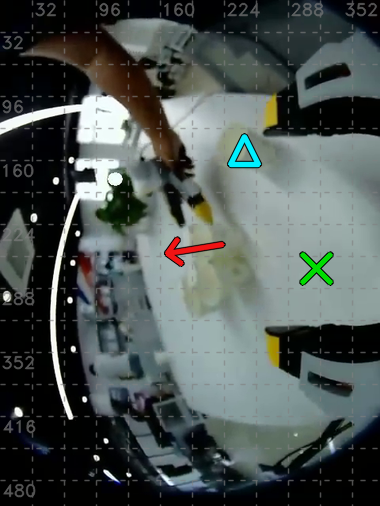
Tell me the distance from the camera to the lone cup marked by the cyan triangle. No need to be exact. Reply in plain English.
The lone cup marked by the cyan triangle sits about 8 inches away.

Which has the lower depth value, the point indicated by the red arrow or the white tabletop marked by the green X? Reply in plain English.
The nearer one is the white tabletop marked by the green X.

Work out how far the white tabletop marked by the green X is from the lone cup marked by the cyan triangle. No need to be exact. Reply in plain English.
7 inches or so.

